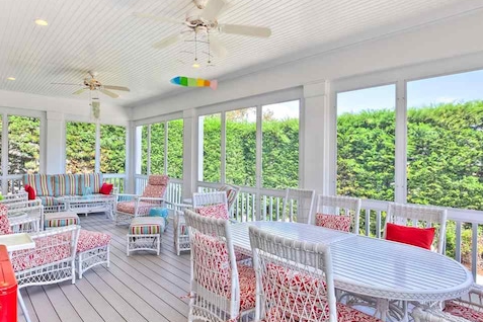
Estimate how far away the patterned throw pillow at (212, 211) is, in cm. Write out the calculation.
Opposite edges: (196, 212), (227, 208)
Physical size ≈ 33.8 cm
Apparent size = √((227 - 196)² + (212 - 208)²) = 31 px
Focal length ≈ 320 px
Depth = focal length × physical size / apparent size = 320 × 33.8 / 31 = 348.9 cm
